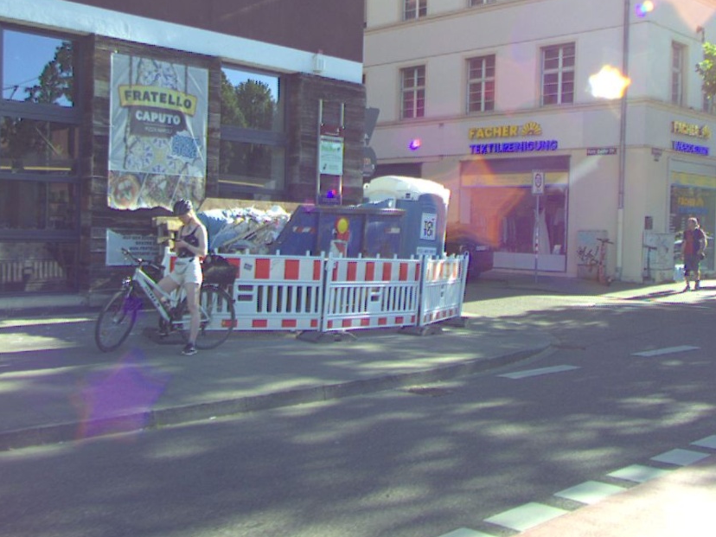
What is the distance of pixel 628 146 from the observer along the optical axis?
25.4 m

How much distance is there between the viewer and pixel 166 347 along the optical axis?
31.2ft

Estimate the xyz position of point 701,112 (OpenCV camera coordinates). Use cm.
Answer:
(1022, -456, 2754)

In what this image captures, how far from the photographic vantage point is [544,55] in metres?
27.2

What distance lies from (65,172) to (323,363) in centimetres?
514

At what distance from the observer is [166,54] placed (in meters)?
12.7

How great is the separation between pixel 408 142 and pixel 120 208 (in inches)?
766

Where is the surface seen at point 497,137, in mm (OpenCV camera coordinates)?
(4345, -4016, 28154)

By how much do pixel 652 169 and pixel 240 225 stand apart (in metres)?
16.7

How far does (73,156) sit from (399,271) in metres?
5.01

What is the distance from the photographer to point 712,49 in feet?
78.9

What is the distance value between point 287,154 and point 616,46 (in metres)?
14.2

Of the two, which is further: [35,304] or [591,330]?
[591,330]

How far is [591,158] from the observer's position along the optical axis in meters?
26.3

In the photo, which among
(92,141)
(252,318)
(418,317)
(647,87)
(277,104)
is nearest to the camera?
(252,318)

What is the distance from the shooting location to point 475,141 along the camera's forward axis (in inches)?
1130

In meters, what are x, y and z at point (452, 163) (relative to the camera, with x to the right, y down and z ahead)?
(3.08, -3.39, 29.46)

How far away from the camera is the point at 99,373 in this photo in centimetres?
783

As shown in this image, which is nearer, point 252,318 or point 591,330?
point 252,318

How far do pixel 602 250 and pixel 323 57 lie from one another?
1336 cm

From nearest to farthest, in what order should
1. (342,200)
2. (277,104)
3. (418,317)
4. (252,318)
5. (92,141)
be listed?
1. (252,318)
2. (92,141)
3. (418,317)
4. (342,200)
5. (277,104)

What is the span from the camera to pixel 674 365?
11.0 metres
